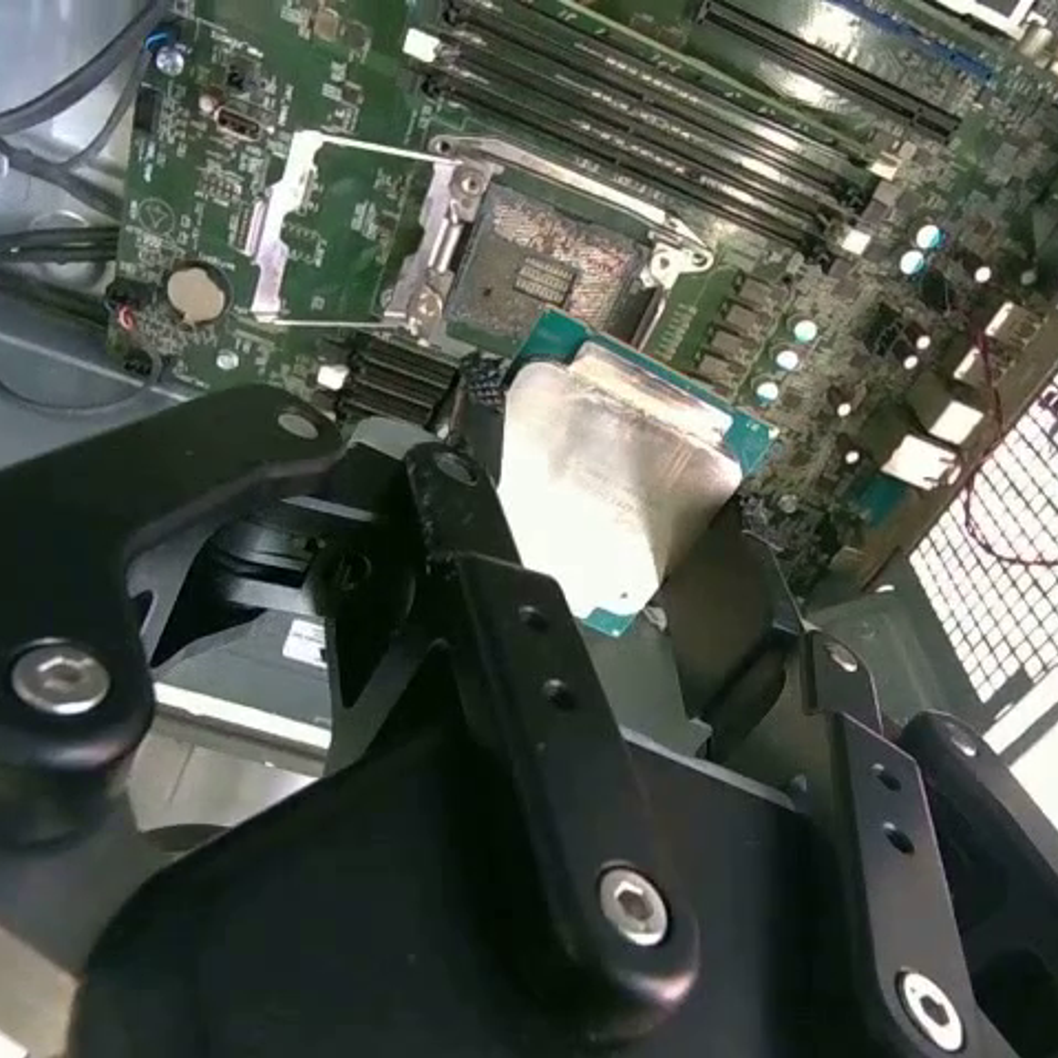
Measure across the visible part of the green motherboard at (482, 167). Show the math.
Physical size ≈ 28.1 cm
Opposite edges: (174, 64), (975, 332)
Size in pixels = sqrt((975 - 174)^2 + (332 - 64)^2) = 845 px
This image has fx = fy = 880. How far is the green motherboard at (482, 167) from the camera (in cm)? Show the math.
Depth = focal length * physical size / size in pixels = 880 * 28.1 / 845 = 29.3 cm
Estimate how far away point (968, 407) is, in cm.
30.3
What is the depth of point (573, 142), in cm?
28.0
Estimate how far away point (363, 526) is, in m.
0.104
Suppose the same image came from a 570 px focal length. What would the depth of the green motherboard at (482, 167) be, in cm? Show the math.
Depth = focal length * physical size / size in pixels = 570 * 28.1 / 845 = 19.0 cm
